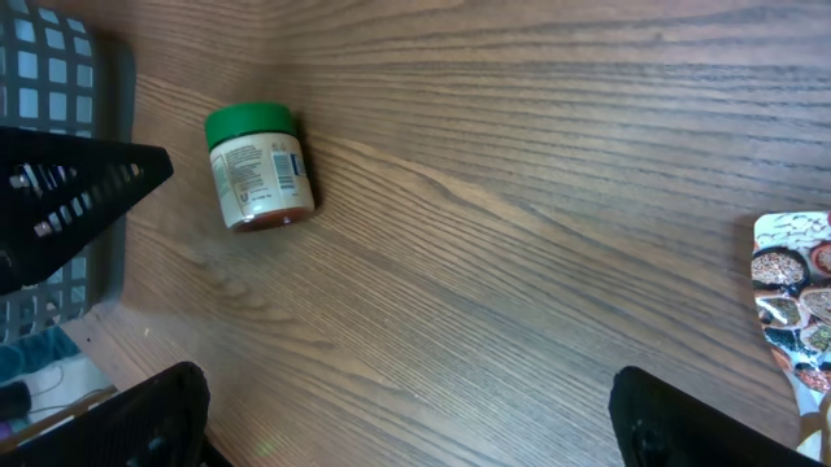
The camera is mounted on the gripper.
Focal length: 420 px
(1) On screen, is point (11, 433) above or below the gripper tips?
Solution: below
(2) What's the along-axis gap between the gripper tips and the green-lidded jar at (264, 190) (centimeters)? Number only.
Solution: 20
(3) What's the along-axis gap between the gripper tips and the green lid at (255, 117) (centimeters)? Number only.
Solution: 23
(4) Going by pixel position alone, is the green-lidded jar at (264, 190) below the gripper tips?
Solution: no
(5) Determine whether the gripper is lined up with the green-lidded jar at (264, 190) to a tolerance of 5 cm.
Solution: no
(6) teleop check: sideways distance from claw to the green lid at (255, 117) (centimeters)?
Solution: 11 left
